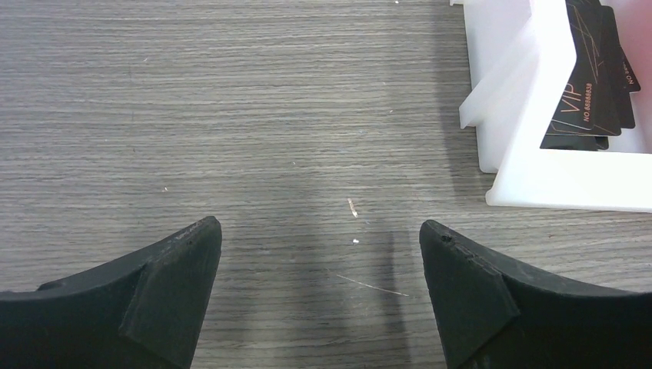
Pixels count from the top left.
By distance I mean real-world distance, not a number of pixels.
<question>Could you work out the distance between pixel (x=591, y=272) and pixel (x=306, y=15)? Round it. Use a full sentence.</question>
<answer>Between pixel (x=591, y=272) and pixel (x=306, y=15), the distance is 22 centimeters.</answer>
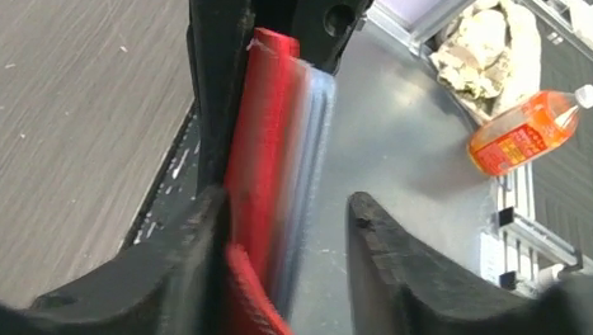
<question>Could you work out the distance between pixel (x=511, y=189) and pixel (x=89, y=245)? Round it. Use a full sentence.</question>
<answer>Between pixel (x=511, y=189) and pixel (x=89, y=245), the distance is 69 centimeters.</answer>
